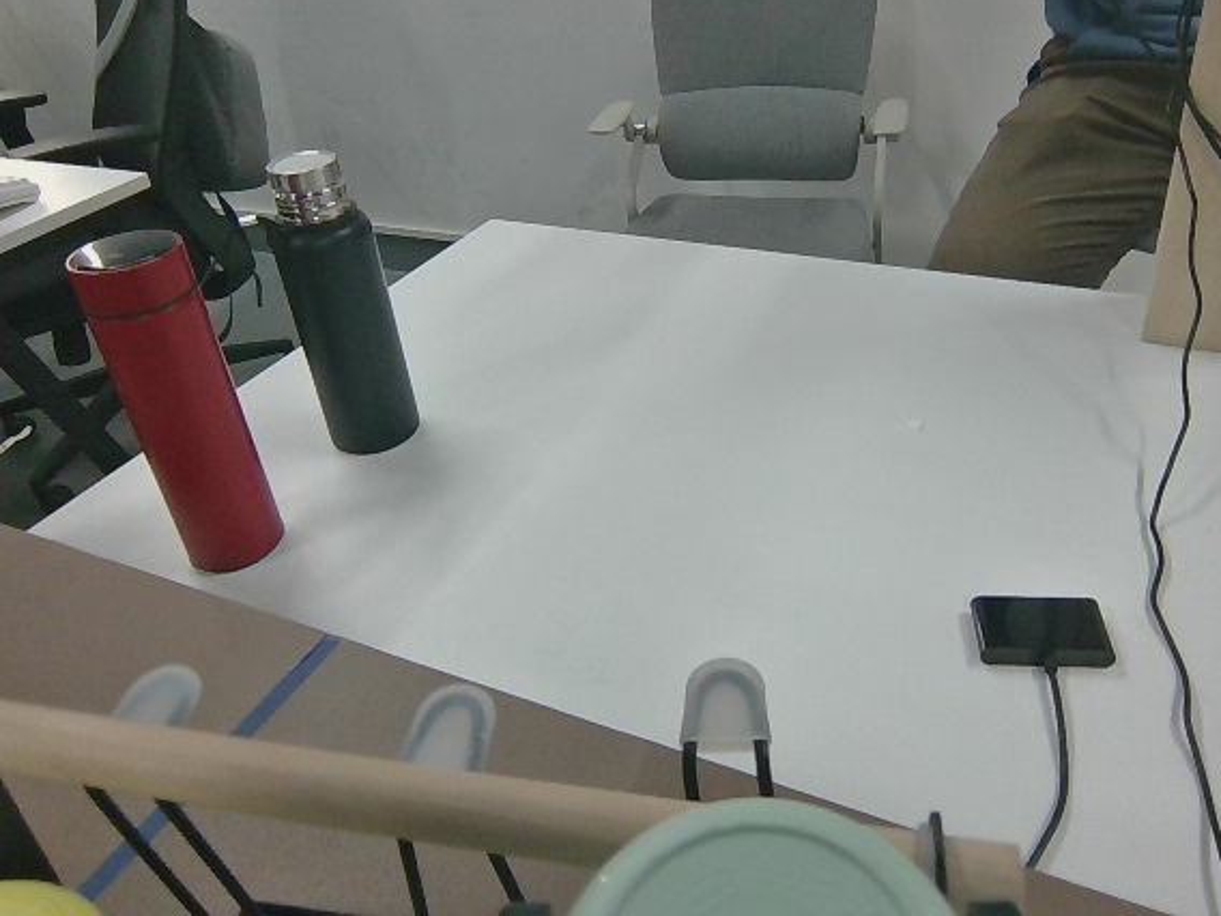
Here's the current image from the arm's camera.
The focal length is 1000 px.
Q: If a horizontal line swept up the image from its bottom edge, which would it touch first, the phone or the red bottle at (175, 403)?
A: the phone
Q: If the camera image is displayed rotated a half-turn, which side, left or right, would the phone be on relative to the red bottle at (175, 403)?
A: left
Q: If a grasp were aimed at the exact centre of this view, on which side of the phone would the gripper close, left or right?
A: left
